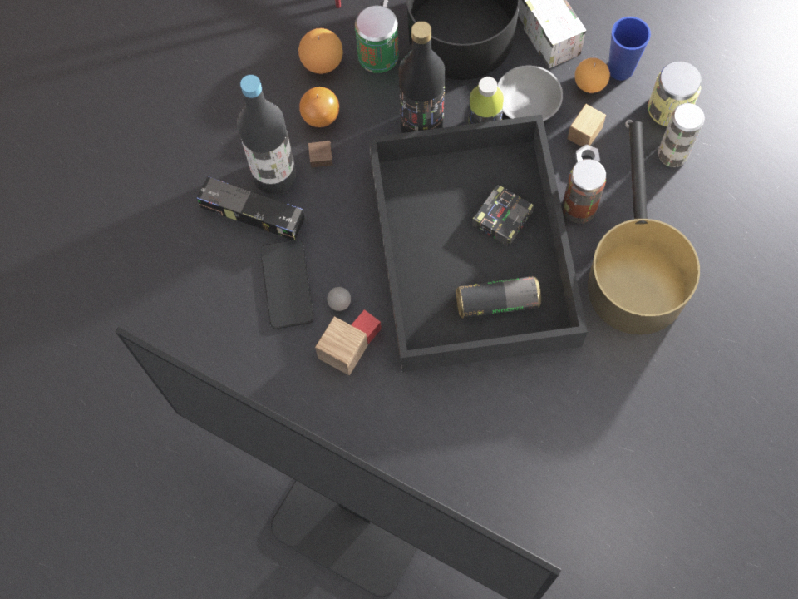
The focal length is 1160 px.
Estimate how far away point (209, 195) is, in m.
1.98
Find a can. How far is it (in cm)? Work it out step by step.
Pixel: (498, 297)
Edges: (457, 302), (539, 291)
Size in the image = sqrt((539 - 457)^2 + (302 - 291)^2) = 83 px
Physical size: about 13.5 cm
Distance from the camera = focal length * physical size / size in the image = 1160 * 13.5 / 83 = 188.7 cm
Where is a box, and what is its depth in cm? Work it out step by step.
Pixel: (251, 208)
Edges: (200, 190), (301, 225)
Size in the image = sqrt((301 - 200)^2 + (225 - 190)^2) = 107 px
Physical size: about 18.6 cm
Distance from the camera = focal length * physical size / size in the image = 1160 * 18.6 / 107 = 201.6 cm
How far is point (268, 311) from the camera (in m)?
1.94
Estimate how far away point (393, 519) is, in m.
1.57
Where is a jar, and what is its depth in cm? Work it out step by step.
Pixel: (583, 190)
Edges: (566, 186), (600, 196)
Size in the image = sqrt((600 - 566)^2 + (196 - 186)^2) = 35 px
Physical size: about 5.7 cm
Distance from the camera = focal length * physical size / size in the image = 1160 * 5.7 / 35 = 188.9 cm
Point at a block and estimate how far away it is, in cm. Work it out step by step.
Pixel: (342, 345)
Edges: (322, 334), (360, 357)
Size in the image = sqrt((360 - 322)^2 + (357 - 334)^2) = 44 px
Physical size: about 7.2 cm
Distance from the camera = focal length * physical size / size in the image = 1160 * 7.2 / 44 = 189.8 cm
